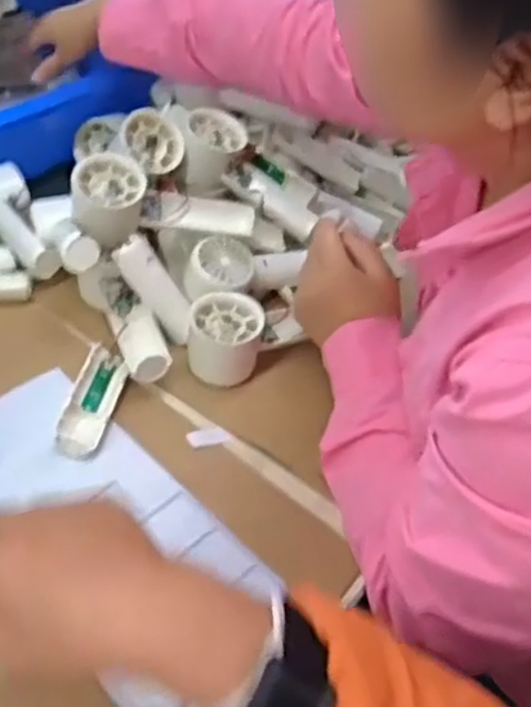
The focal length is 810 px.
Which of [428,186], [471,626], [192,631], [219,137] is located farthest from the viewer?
[219,137]

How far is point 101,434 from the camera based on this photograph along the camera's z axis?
57.5 cm

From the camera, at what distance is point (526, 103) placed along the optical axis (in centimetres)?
34.2

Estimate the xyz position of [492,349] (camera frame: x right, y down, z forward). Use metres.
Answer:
(0.103, -0.002, 0.374)

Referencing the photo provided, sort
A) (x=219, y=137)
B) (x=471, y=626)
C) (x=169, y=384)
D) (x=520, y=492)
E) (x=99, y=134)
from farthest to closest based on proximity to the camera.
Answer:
1. (x=99, y=134)
2. (x=219, y=137)
3. (x=169, y=384)
4. (x=471, y=626)
5. (x=520, y=492)

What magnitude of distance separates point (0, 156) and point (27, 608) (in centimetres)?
53.6

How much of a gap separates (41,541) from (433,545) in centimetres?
20.9

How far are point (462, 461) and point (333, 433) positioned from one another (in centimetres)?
16.5

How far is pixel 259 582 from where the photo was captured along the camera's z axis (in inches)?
20.92

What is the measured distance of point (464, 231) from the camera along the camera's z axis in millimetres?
454

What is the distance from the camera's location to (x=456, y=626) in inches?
17.66

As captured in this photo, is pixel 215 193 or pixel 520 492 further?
pixel 215 193

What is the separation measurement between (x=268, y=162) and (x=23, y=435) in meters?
0.34

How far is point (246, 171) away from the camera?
73.1 cm

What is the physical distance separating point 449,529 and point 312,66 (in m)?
0.39

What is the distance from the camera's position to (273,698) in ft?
1.10

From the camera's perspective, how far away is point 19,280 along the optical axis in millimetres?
668

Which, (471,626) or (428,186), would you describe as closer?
(471,626)

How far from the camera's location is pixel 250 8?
0.68m

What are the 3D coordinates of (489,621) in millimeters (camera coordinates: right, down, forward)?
(117, 141, 435)

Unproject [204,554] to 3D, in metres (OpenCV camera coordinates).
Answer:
(-0.042, 0.135, 0.541)

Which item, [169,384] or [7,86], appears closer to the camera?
[169,384]

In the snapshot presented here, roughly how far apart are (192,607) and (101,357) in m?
0.31
